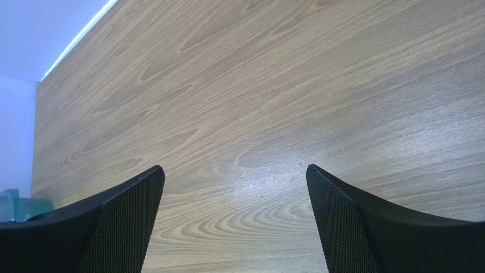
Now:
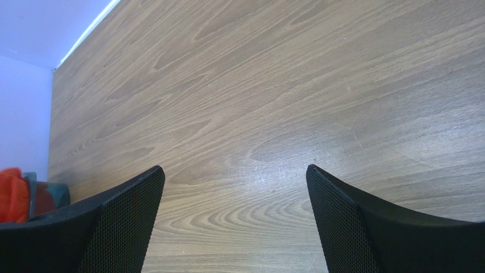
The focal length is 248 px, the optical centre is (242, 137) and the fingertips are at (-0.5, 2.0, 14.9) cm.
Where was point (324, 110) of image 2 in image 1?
[307, 115]
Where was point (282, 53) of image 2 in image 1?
[265, 62]
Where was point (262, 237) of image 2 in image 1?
[252, 242]
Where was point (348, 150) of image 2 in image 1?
[331, 153]
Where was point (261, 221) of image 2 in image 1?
[250, 227]
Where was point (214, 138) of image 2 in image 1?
[202, 146]
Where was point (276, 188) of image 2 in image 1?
[264, 193]
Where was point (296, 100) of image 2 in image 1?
[280, 106]
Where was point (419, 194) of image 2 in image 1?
[399, 193]
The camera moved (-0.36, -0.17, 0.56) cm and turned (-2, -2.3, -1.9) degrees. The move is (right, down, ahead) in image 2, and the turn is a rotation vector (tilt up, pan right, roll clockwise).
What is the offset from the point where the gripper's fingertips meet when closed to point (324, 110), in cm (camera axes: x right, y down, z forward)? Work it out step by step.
Match in image 1: (307, 115)
Lens distortion: small
With the camera's turn undone = (307, 115) rotated by (2, 2.3, 1.9) degrees = (319, 108)
Disparity in x = 319 − 324 = -5 px, too small to triangulate
Depth ≈ 25.8 cm
Right of the camera = (x − centre x) × depth / focal length = (324 − 242) × 25.8 / 248 = 8.5 cm
Down from the camera = (y − centre y) × depth / focal length = (110 − 137) × 25.8 / 248 = -2.8 cm
From the fingertips = (right, down, depth) − fingertips = (8.5, -2.8, 25.8) − (-0.5, 2.0, 14.9) = (9.0, -4.8, 10.9) cm
Between the fingers? no
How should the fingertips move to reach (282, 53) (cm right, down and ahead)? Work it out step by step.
Match in image 1: (265, 62)
Lens distortion: small
With the camera's turn undone = (265, 62) rotated by (2, 2.3, 1.9) degrees = (278, 53)
Disparity in x = 278 − 282 = -4 px, too small to triangulate
Depth ≈ 29.8 cm
Right of the camera = (x − centre x) × depth / focal length = (282 − 242) × 29.8 / 248 = 4.8 cm
Down from the camera = (y − centre y) × depth / focal length = (53 − 137) × 29.8 / 248 = -10.1 cm
From the fingertips = (right, down, depth) − fingertips = (4.8, -10.1, 29.8) − (-0.5, 2.0, 14.9) = (5.3, -12.1, 14.9) cm
Between the fingers? no
